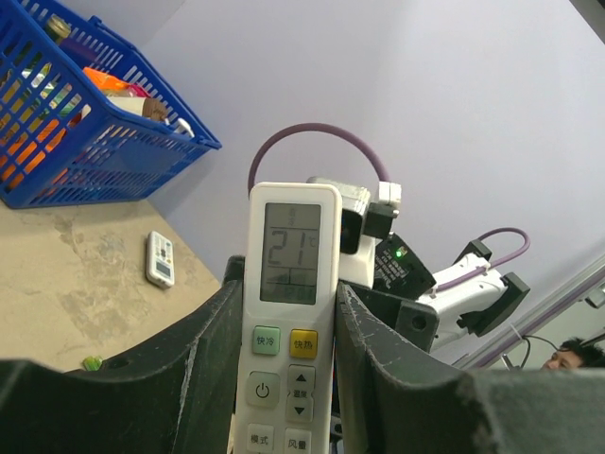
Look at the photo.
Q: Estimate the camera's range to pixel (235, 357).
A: roughly 11.8 centimeters
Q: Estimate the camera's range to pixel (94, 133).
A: roughly 43.6 centimeters
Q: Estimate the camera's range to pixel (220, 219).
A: roughly 85.5 centimeters
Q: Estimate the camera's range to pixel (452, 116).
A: roughly 76.8 centimeters
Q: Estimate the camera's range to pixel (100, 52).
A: roughly 69.9 centimeters
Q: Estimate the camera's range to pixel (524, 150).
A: roughly 75.8 centimeters
